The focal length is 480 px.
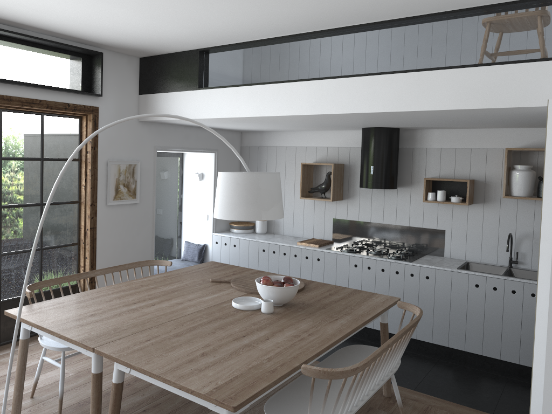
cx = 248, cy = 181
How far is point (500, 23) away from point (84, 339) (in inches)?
130

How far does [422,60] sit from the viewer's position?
11.6ft

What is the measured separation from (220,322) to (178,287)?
0.87 meters

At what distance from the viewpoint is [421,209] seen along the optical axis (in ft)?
17.6

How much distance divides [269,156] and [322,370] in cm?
453

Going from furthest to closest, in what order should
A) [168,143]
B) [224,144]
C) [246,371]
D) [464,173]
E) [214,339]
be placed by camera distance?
[224,144] > [168,143] > [464,173] > [214,339] > [246,371]

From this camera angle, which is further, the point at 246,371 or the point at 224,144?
the point at 224,144

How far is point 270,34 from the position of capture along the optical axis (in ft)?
13.5

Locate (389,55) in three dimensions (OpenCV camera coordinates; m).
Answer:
(1.09, -0.97, 3.69)

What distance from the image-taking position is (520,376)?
431 cm

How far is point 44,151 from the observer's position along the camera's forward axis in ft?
15.0

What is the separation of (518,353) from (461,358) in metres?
0.51

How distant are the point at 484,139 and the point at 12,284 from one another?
192 inches

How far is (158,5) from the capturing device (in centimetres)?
341

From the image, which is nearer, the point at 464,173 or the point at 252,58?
the point at 252,58

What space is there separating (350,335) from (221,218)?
3.69 ft

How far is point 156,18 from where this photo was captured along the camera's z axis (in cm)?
373

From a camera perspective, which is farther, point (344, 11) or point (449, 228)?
point (449, 228)

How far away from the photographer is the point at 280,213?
9.68 ft

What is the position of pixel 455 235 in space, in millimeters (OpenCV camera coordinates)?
(2235, 587, 5146)

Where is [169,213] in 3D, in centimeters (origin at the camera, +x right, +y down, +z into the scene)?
(-109, 44, 659)

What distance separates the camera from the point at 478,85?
128 inches

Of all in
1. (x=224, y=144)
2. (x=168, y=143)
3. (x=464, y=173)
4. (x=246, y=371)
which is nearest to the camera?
(x=246, y=371)
